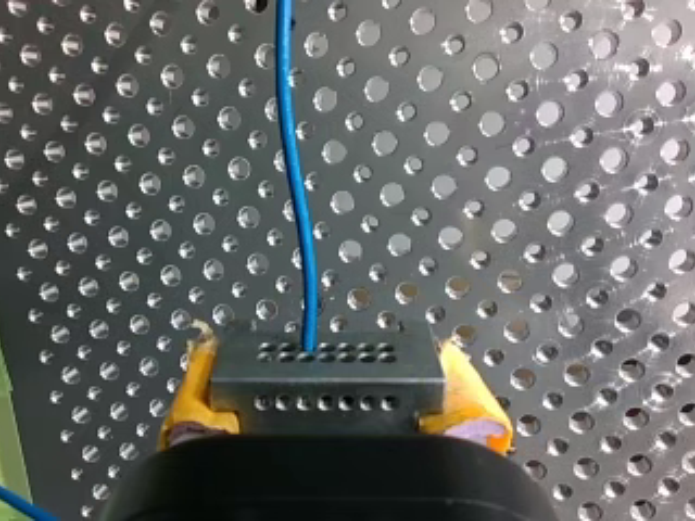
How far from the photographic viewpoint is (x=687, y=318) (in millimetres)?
250

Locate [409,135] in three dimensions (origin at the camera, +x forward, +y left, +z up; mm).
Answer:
(252, -23, 48)

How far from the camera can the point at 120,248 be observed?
0.922ft

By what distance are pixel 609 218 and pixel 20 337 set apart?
0.851ft

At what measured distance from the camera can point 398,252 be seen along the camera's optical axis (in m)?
0.263

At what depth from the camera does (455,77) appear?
0.245 metres

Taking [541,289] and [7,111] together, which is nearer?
[541,289]

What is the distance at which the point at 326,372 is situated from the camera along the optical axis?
11.4 centimetres

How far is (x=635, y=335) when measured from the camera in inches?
10.00

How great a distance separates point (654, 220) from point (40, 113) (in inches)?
9.77

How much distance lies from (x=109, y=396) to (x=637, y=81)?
25.3cm

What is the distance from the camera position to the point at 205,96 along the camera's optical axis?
0.863ft

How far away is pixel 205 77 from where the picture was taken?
0.260m

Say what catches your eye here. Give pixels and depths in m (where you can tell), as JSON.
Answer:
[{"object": "connector", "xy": [326, 367], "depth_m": 0.115}, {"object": "perforated table", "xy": [559, 218], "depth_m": 0.250}, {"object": "blue cable", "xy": [298, 196]}]

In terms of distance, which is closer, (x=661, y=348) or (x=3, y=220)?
(x=661, y=348)

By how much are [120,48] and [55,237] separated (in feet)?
0.286

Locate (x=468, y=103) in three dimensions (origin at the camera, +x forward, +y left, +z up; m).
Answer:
(0.248, -0.045, 0.059)

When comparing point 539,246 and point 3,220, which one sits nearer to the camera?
point 539,246
